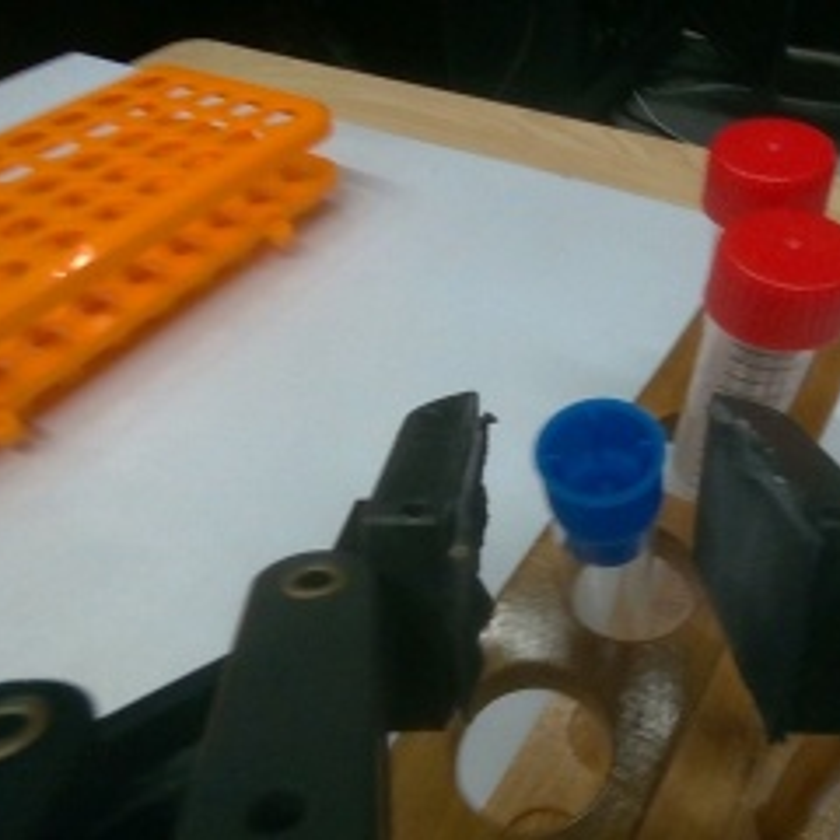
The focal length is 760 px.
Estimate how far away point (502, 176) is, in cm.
38.2
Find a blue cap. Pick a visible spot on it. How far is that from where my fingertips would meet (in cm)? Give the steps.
Where the fingertips would meet: pixel (576, 463), depth ≈ 11.2 cm
Blue cap: pixel (603, 442), depth ≈ 7.9 cm
Forward = object depth - fingertip depth = 7.9 - 11.2 = -3.3 cm
Right of the fingertips ≈ 0.0 cm
Down from the fingertips ≈ -0.4 cm
Total distance = sqrt(forward^2 + right^2 + down^2) = sqrt((-3.3)^2 + 0.0^2 + (-0.4)^2) = 3.3 cm
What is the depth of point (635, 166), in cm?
42.4
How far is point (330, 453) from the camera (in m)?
0.260
